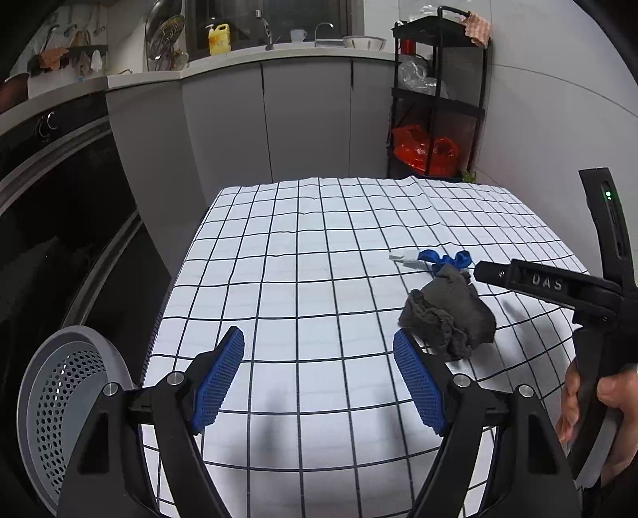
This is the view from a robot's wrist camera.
the spot at (202, 201) depth	1044 mm
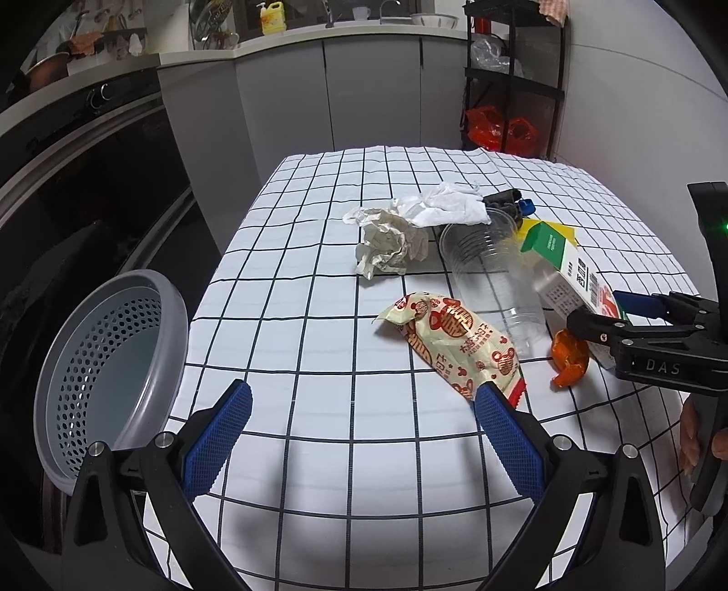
the spot at (346, 263) depth	255 mm
